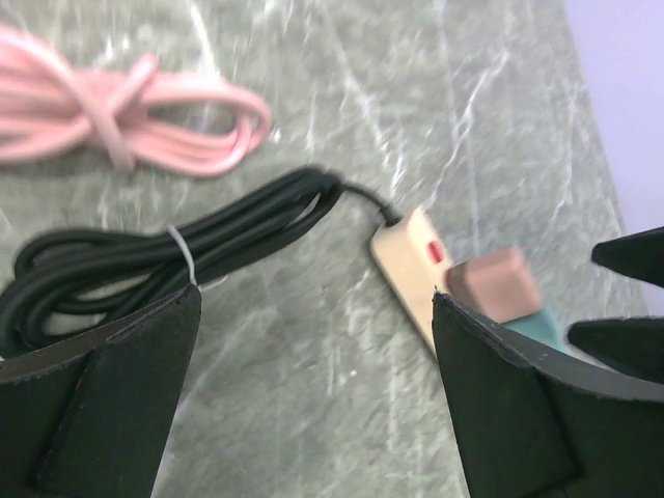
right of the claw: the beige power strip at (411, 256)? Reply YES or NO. YES
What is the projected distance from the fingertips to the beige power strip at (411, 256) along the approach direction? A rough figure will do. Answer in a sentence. Along the tool axis, the beige power strip at (411, 256) sits beyond the tool tip by 8 cm.
